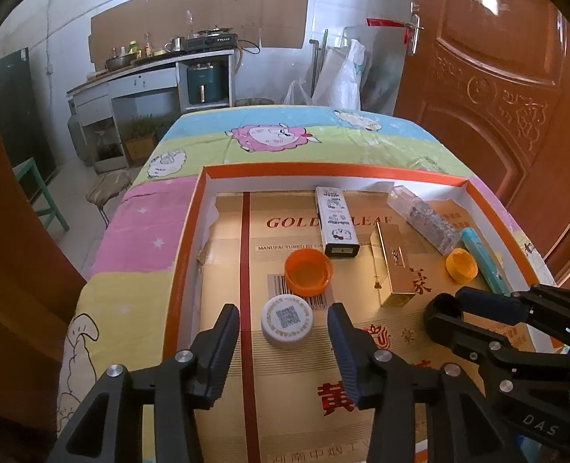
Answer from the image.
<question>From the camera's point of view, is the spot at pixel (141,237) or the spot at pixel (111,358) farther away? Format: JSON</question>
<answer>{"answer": "spot at pixel (141,237)"}</answer>
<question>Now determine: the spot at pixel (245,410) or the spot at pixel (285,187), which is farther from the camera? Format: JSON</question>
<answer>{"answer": "spot at pixel (285,187)"}</answer>
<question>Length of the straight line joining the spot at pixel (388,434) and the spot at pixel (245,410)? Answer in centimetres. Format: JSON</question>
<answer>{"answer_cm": 8.7}</answer>
